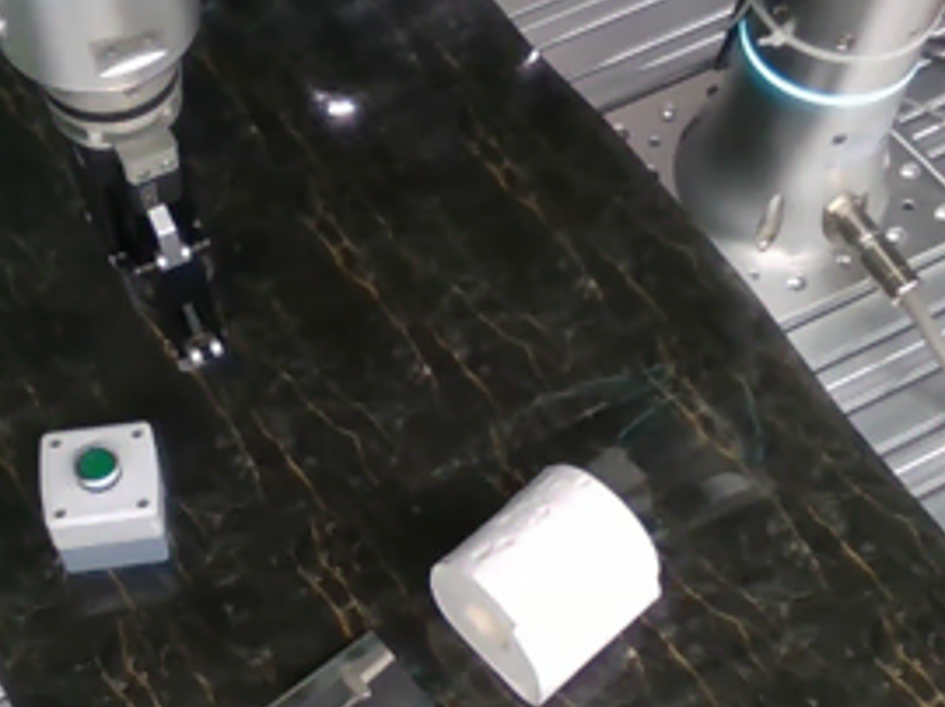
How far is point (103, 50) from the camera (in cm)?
71.9
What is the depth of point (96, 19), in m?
0.701
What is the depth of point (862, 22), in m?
1.015
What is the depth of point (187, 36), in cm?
75.1
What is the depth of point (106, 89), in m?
0.741
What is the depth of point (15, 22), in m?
0.712
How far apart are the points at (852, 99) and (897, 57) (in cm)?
4.1
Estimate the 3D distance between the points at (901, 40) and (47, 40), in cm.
58.1
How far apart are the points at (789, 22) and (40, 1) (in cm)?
53.7
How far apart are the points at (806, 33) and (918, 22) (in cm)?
7.0
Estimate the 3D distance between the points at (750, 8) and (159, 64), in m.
0.498
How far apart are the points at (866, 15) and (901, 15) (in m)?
0.023
